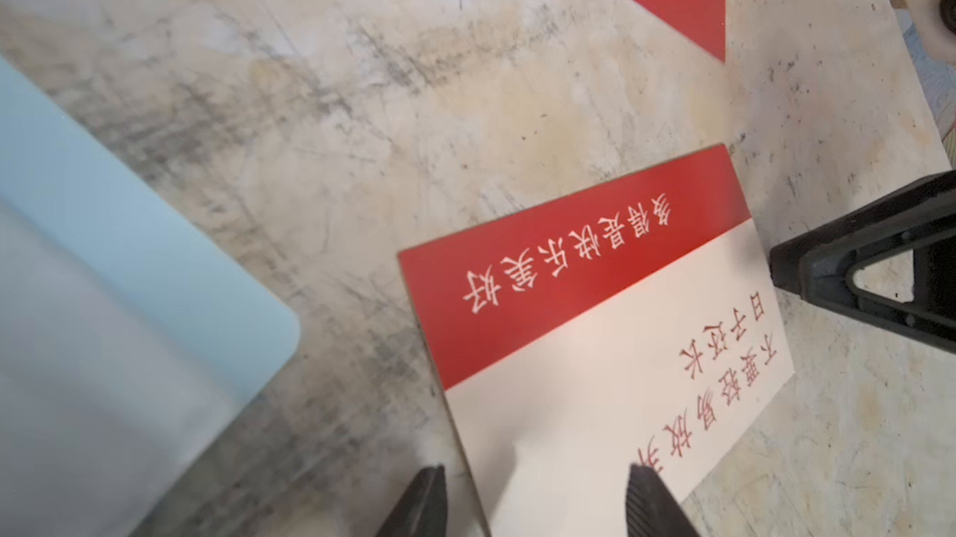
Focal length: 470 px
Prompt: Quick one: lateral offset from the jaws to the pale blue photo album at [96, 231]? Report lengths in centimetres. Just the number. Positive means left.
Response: 7

